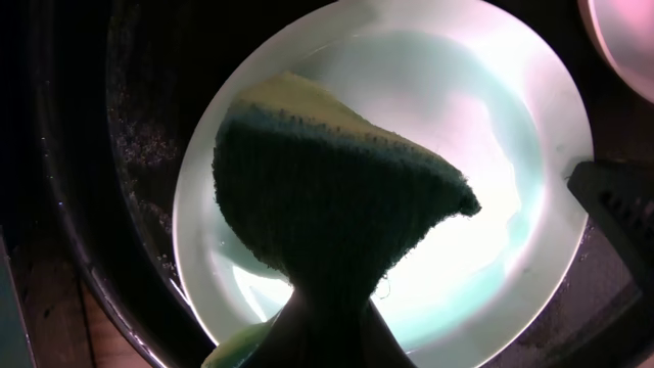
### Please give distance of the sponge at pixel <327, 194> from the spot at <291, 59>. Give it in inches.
3.0

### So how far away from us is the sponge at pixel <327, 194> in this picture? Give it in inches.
2.9

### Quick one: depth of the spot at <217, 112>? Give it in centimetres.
12.7

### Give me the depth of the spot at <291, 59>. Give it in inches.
5.1

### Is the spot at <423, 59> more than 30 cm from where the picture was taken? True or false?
False.

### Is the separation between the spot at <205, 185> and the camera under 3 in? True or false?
False.

